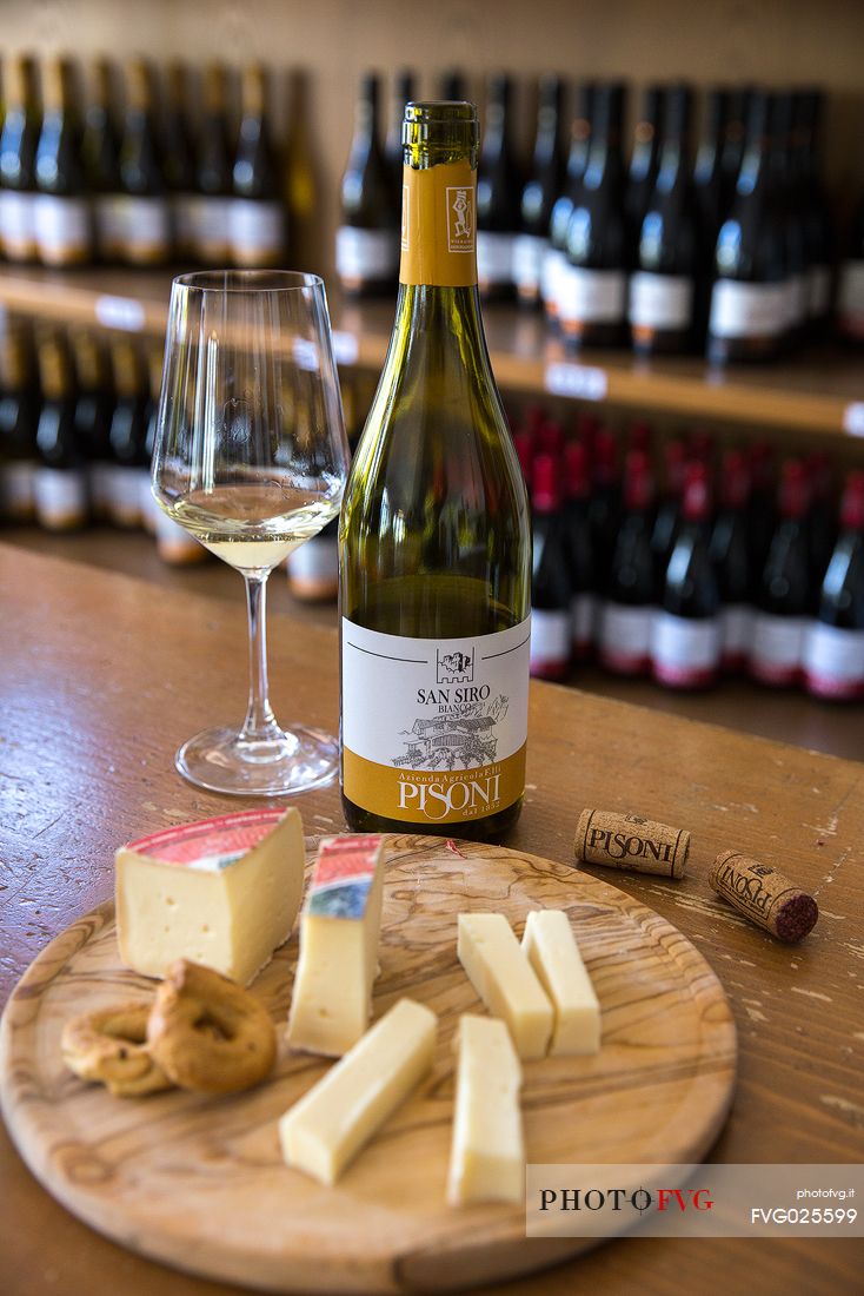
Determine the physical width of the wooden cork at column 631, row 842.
Approximately 2.2 cm.
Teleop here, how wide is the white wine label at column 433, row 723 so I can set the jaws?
Approximately 9.4 cm.
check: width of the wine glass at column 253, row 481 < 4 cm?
No.
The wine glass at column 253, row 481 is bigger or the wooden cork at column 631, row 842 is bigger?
The wine glass.
